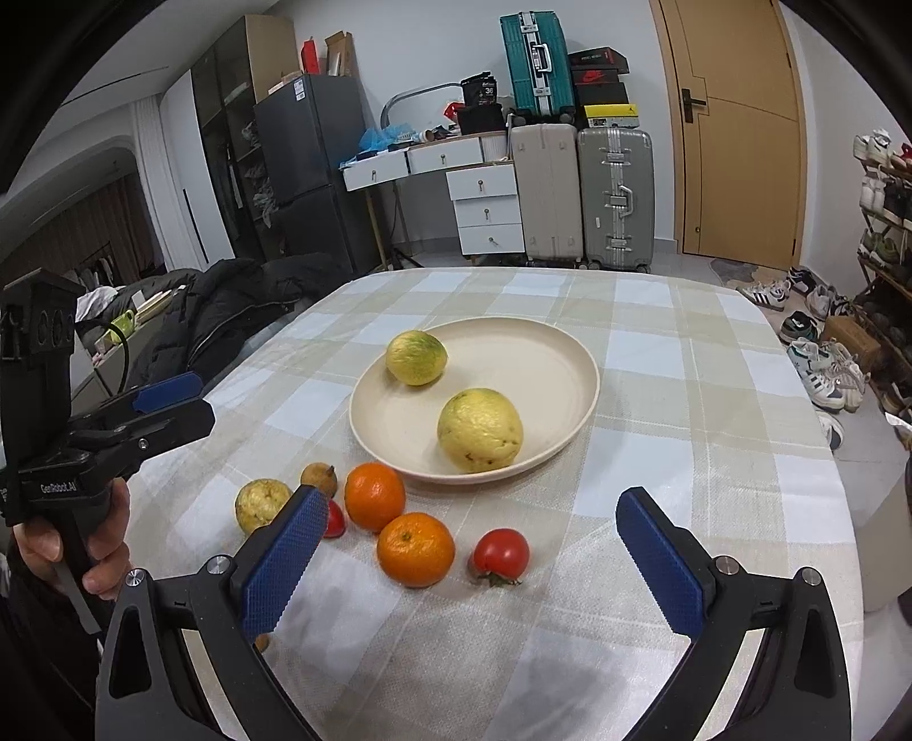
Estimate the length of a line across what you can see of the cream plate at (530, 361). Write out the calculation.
Actual size: about 18.9 cm
Opposite edges: (354, 432), (598, 369)
Size in the image = sqrt((598 - 354)^2 + (432 - 369)^2) = 252 px
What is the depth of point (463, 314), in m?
0.410
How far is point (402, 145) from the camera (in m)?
1.495
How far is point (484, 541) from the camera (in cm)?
16.6
